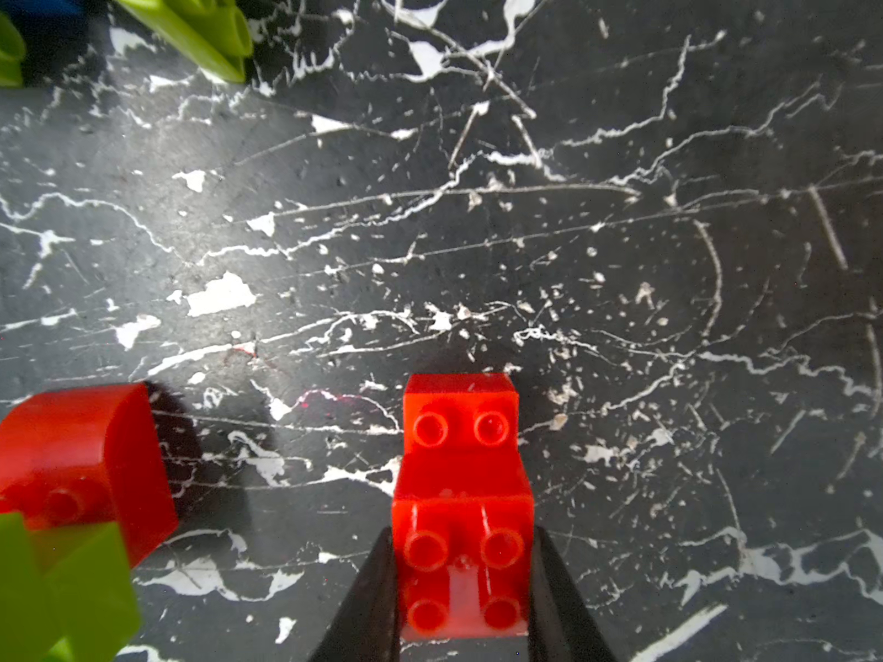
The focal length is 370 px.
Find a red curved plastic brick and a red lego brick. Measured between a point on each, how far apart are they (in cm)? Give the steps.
Red curved plastic brick: pixel (463, 506), depth ≈ 7.9 cm
Red lego brick: pixel (459, 410), depth ≈ 9.7 cm
Gap across the image ≈ 1.6 cm
Depth gap = 9.7 − 7.9 = 1.8 cm
Total distance = √(gap across the image² + depth gap²) = √(1.6² + 1.8²) = 2.4 cm
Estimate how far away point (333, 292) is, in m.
0.114
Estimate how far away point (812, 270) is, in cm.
11.9
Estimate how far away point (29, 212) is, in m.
0.107
